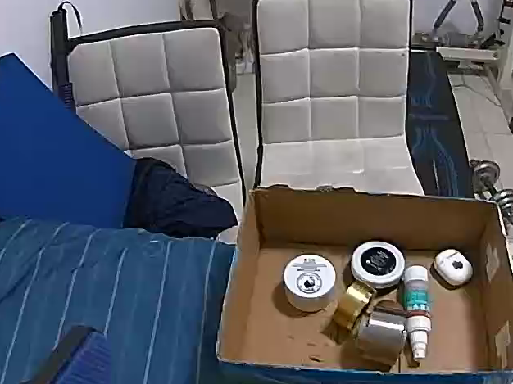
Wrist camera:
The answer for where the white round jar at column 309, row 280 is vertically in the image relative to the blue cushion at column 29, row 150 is down.
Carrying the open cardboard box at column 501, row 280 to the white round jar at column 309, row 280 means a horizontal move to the left in the frame.
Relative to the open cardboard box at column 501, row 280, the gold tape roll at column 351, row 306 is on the left in the image.
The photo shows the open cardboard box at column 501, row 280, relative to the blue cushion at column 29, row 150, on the right.
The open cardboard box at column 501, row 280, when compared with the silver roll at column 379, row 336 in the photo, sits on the right.
